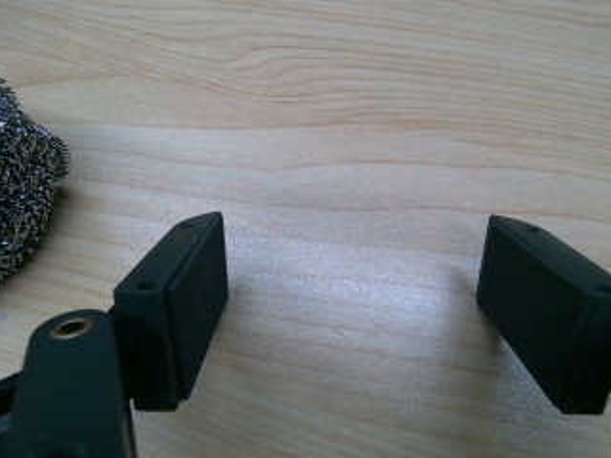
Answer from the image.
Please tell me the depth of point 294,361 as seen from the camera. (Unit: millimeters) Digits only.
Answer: 100
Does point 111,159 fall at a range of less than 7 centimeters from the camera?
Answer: no
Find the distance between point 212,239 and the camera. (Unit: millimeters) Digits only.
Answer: 85
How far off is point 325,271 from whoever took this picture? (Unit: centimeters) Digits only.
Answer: 11
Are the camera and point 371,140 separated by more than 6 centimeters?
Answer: yes
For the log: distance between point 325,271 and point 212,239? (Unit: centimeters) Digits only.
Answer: 4
